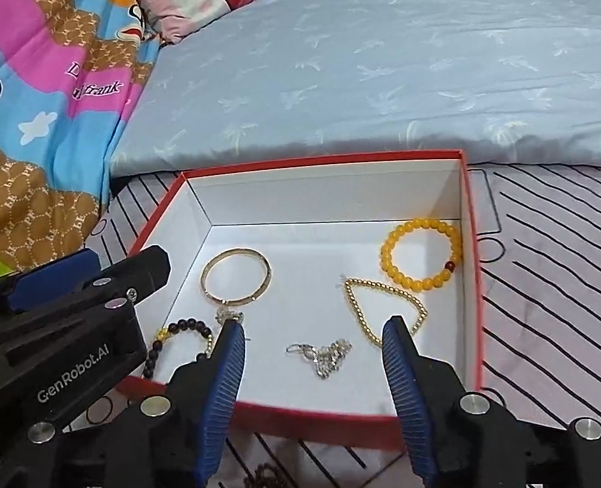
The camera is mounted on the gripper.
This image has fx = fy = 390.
I want to know how far point 495,189 is from the camera. A rough figure will do.
=> 30 cm
Which is nearer to the camera, would you say: point 513,170 or point 434,343?
=> point 434,343
Give me the range from the camera to point 278,327. A rough figure will do.
=> 27 cm
